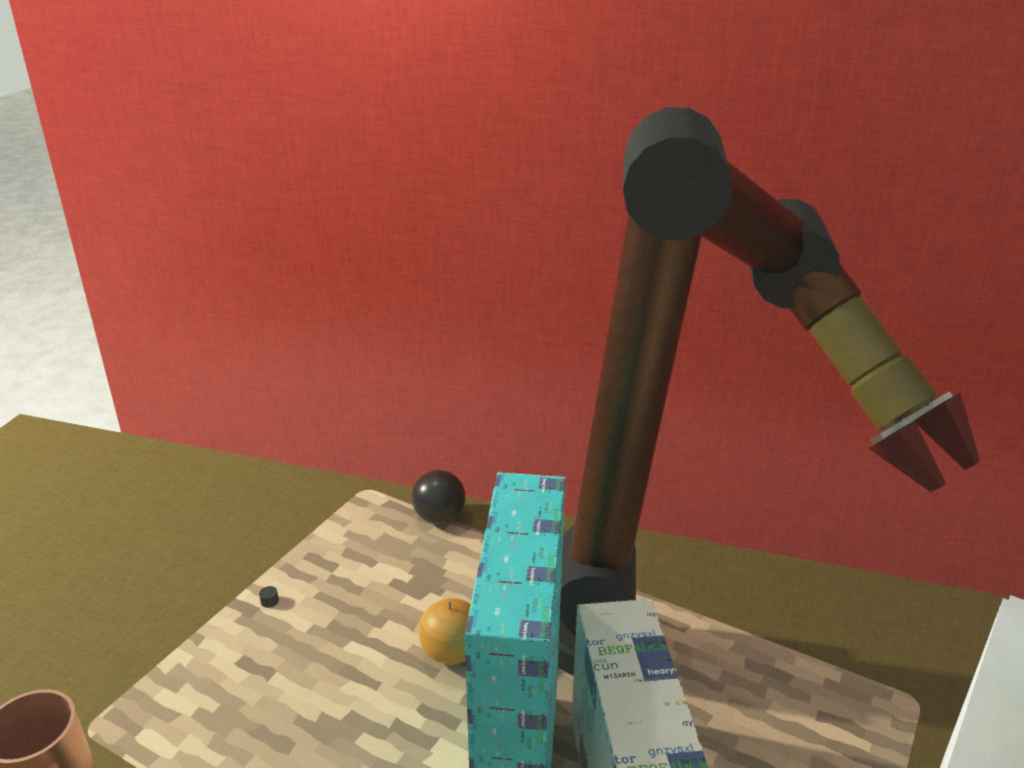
1. How much farther off is the cap located at [268, 596] than the box located at [516, 626]?
(a) 18.0 centimeters
(b) 38.8 centimeters
(c) 26.4 centimeters
b
2. the spot at [564, 675] vs the ball located at [438, 497], which is further away
(a) the spot at [564, 675]
(b) the ball located at [438, 497]
b
3. Estimate how far from the lens the spot at [946, 22] is.
(a) 94.8 centimeters
(b) 192.4 centimeters
(c) 46.7 centimeters
(d) 390.7 centimeters
a
4. Which is farther away in this picture, the spot at [713, 368] or the spot at [502, 687]?
(a) the spot at [713, 368]
(b) the spot at [502, 687]
a
5. i need the depth for the spot at [206, 607]
(a) 154.5 centimeters
(b) 101.9 centimeters
(c) 234.2 centimeters
b
6. What is the range offset of the spot at [212, 298] behind the spot at [724, 315]?
(a) 33.5 centimeters
(b) 22.3 centimeters
(c) 14.8 centimeters
b
7. Can you measure the spot at [946, 22] to the spot at [713, 368]?
(a) 104.5 centimeters
(b) 47.9 centimeters
(c) 227.8 centimeters
(d) 22.0 centimeters
b
8. What is the true 3D distance from the ball located at [438, 497] to the cap located at [268, 596]?
(a) 11.5 centimeters
(b) 22.3 centimeters
(c) 43.1 centimeters
(d) 6.0 centimeters
b
